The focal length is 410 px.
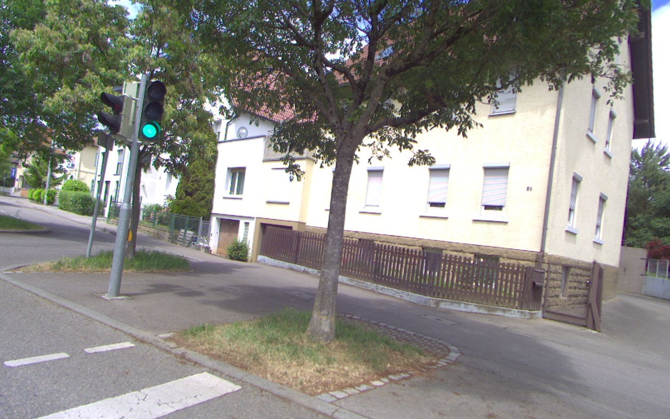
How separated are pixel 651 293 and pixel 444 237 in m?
17.0

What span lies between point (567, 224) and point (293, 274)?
8.45 metres

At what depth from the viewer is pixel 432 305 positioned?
10366 mm

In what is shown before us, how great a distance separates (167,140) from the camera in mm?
11387

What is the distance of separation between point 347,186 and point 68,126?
15895 mm

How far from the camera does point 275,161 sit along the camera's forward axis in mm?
19925

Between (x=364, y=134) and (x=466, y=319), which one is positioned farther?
(x=466, y=319)

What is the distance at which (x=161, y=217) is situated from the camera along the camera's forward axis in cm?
2577

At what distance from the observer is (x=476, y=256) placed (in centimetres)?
1284

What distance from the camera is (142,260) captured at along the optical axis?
9.88 metres

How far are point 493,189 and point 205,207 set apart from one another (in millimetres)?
15679

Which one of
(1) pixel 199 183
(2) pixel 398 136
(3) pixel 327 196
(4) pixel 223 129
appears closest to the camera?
(2) pixel 398 136

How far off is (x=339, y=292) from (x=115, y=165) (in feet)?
128

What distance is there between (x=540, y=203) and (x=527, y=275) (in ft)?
7.21

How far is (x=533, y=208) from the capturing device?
11.8m

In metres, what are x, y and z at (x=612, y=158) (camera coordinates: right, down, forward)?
(10.34, -1.82, 15.62)

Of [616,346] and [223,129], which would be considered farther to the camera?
[223,129]

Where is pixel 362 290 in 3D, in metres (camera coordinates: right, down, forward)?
(0.78, 2.20, 11.57)

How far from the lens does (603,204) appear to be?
15.4 meters

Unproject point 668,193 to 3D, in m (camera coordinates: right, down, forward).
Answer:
(25.27, -1.14, 31.62)

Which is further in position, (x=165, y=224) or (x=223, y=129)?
(x=165, y=224)

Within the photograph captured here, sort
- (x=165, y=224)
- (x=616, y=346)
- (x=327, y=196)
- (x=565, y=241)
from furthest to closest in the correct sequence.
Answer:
(x=165, y=224)
(x=327, y=196)
(x=565, y=241)
(x=616, y=346)

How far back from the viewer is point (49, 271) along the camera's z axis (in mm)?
7544
